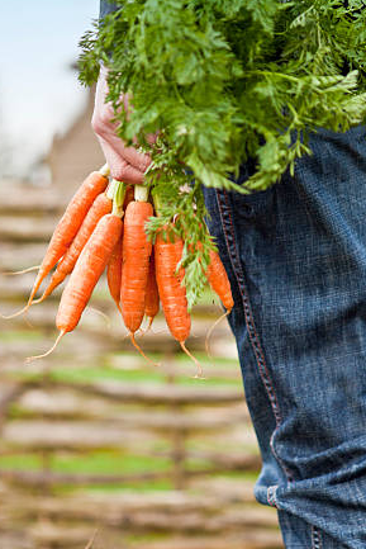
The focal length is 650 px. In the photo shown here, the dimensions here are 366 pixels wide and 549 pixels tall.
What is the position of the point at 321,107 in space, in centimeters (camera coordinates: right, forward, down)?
(15, 73, -19)

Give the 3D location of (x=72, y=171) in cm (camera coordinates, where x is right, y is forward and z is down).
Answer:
(-144, 872, -134)

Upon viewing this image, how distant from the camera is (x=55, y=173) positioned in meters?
4.26

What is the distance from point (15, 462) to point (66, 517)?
1.59 metres

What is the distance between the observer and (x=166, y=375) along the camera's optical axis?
2583 millimetres

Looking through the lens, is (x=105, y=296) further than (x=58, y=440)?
Yes

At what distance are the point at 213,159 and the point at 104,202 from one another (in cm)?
42

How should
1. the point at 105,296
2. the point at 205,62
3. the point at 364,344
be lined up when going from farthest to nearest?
the point at 105,296, the point at 364,344, the point at 205,62

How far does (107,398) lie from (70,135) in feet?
32.0

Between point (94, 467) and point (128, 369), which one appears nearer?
point (128, 369)

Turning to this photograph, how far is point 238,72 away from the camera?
0.71 m

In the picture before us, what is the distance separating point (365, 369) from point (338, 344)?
0.17 ft

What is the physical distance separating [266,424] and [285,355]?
0.14 metres

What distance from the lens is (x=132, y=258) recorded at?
103 centimetres

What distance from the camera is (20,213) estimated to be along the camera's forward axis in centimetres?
289

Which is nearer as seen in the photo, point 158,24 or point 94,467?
point 158,24

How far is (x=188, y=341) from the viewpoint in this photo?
110 inches

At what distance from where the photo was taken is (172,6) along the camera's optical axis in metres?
0.68

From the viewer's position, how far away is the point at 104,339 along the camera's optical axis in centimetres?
289

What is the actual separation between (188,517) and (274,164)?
78.5 inches

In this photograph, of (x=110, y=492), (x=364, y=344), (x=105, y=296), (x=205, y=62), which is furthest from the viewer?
(x=105, y=296)

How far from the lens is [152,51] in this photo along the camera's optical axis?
0.68 m

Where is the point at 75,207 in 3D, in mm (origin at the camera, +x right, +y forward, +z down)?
(-178, 1100, -111)
